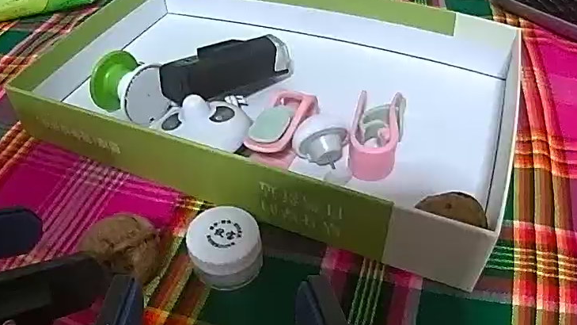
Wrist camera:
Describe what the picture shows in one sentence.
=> A shallow green and white box on a colorful plaid cloth holds pink, white, black and green plastic items and a walnut, while another walnut and a white-lidded jar sit outside it near dark gripper parts.
Jaw opening for the small white-capped jar seen at <225, 245>? A rough figure will do.
=> 26 millimeters.
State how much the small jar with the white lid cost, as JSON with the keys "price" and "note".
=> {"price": null, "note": "The photo doesn't show what the jar cost, so I can't tell."}
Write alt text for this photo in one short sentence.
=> An open green and white box of small items sits on a bright plaid cloth, with a walnut and a small jar in front of it.
How far away from the viewer does the small white-capped jar seen at <225, 245> sit? A rough figure will do.
=> 171 millimeters.
